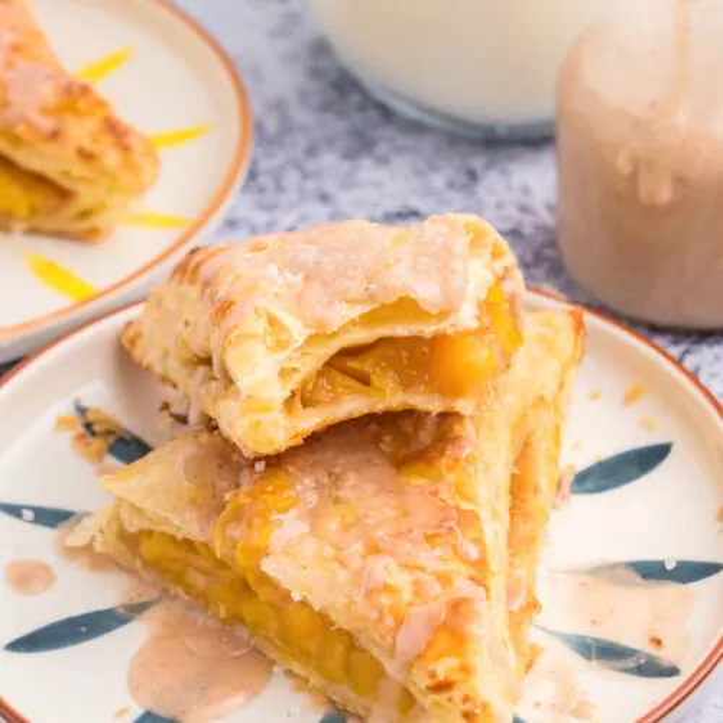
| the sliced pastry at [334, 326] depth (from camera) | 0.396m |
